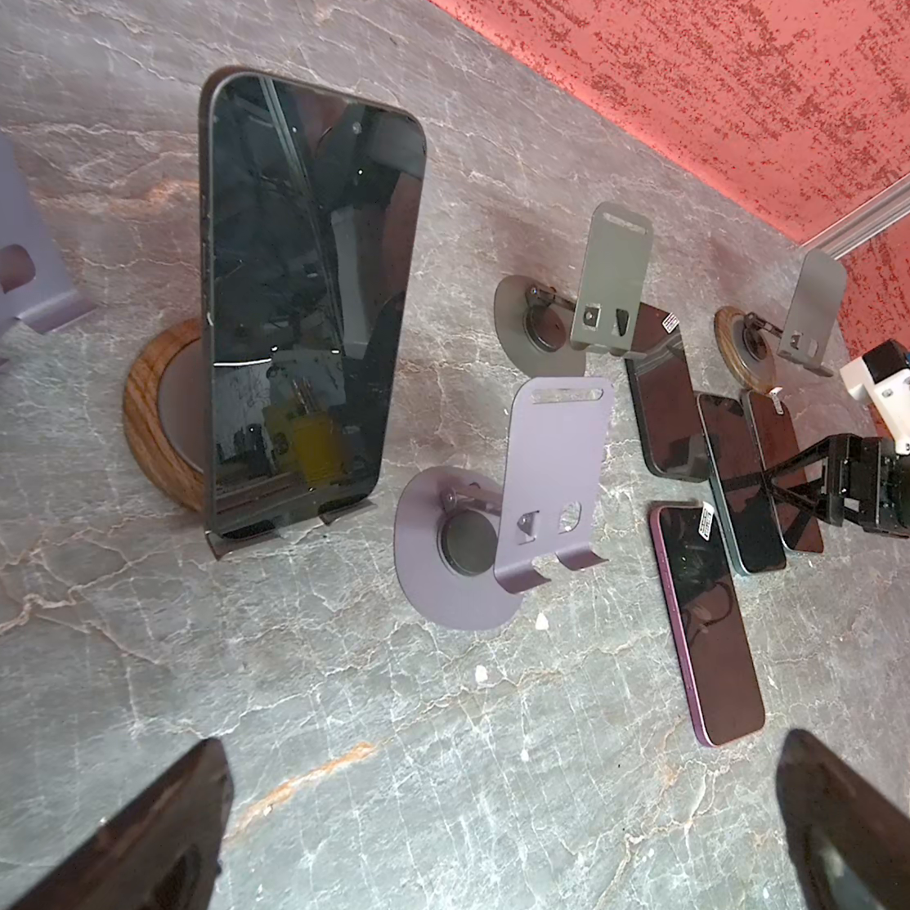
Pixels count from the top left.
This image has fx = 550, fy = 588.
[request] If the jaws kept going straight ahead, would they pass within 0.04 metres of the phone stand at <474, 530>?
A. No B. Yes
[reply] A
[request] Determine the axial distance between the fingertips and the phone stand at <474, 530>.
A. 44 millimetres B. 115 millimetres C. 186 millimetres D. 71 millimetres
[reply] C
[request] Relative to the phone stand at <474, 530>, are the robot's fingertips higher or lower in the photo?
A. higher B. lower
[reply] B
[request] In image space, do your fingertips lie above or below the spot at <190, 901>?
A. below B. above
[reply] B
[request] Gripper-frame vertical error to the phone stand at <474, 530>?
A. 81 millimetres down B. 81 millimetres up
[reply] A
